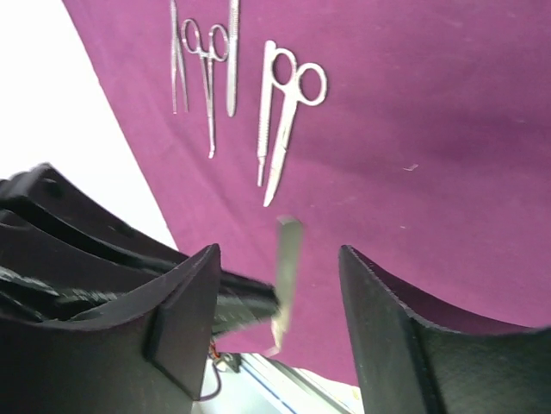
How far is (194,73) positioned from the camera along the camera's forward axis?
1.062 feet

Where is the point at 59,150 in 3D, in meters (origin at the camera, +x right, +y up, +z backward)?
(-0.396, 0.110, -0.595)

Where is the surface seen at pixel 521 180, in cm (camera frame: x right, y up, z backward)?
(11.7, 1.6, -16.5)

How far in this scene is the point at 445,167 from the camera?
18.9 centimetres

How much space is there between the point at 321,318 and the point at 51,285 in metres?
0.256

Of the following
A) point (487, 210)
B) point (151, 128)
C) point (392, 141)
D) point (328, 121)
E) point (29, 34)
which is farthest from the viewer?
point (29, 34)

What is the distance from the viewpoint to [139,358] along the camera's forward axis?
66mm

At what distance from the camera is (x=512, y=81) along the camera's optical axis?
0.497 ft

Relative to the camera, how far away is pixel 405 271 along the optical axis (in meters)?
0.237

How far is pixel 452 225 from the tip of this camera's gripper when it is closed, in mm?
114

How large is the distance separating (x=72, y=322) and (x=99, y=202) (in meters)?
0.688

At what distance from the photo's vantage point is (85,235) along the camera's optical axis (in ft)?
0.463

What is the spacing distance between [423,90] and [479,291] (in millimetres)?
123

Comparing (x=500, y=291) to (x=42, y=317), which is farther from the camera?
(x=500, y=291)

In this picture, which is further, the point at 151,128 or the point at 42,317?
the point at 151,128

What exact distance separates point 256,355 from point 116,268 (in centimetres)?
39.2

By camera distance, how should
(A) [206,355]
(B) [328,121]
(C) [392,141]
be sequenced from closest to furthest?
(A) [206,355]
(C) [392,141]
(B) [328,121]

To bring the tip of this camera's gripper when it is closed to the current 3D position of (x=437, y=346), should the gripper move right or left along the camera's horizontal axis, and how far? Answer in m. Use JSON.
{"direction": "right", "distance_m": 0.027}

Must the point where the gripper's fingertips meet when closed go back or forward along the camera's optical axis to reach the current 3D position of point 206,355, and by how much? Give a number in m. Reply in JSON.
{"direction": "back", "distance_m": 0.029}

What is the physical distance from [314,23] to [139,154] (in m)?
0.368

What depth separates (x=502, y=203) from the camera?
0.175 meters

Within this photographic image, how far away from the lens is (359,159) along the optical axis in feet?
0.748

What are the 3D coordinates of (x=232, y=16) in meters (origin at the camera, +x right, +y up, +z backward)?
(-0.038, 0.150, -0.258)

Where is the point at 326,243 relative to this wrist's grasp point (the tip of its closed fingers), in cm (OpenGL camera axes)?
(3.8, -0.8, -13.4)

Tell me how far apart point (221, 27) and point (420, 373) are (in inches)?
11.20

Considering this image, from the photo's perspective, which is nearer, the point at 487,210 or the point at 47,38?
the point at 487,210

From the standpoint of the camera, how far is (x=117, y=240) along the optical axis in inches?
5.90
